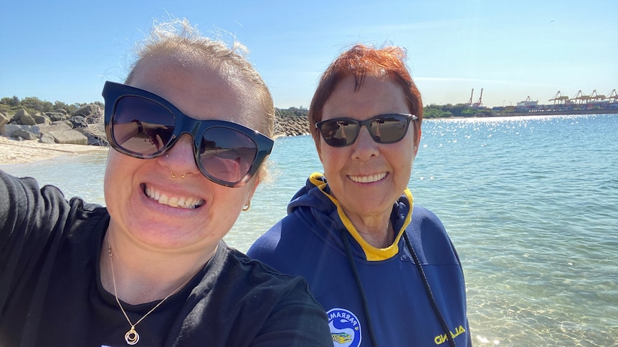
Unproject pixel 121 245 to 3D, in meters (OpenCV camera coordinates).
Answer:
(-0.70, 0.27, 1.36)

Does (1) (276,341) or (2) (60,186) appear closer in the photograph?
(1) (276,341)

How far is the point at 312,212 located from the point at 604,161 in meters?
21.3

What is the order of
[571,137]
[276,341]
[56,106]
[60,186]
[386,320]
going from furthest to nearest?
[56,106], [571,137], [60,186], [386,320], [276,341]

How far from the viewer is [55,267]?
4.19ft

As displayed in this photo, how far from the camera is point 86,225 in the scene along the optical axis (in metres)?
1.44

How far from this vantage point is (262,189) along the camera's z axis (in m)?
2.16

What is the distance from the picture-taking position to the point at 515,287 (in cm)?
516

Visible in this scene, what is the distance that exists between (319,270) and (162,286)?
76cm

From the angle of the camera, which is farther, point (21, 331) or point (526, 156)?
point (526, 156)

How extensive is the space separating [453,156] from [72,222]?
25.7 meters

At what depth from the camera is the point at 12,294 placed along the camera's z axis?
123 cm

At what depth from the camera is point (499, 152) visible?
965 inches

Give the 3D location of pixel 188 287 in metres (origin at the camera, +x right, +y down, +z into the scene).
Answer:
(-0.43, 0.40, 1.30)

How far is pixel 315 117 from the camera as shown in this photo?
218 cm

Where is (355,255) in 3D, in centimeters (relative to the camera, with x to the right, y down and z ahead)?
(25, 43, 192)

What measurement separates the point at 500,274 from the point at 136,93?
19.2 ft

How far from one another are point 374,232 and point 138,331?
136cm

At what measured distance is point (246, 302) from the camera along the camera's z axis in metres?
1.23

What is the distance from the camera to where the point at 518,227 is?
306 inches

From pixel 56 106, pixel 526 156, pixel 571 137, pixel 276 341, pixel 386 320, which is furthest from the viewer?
pixel 56 106

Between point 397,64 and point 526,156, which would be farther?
point 526,156

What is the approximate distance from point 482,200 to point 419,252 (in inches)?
364
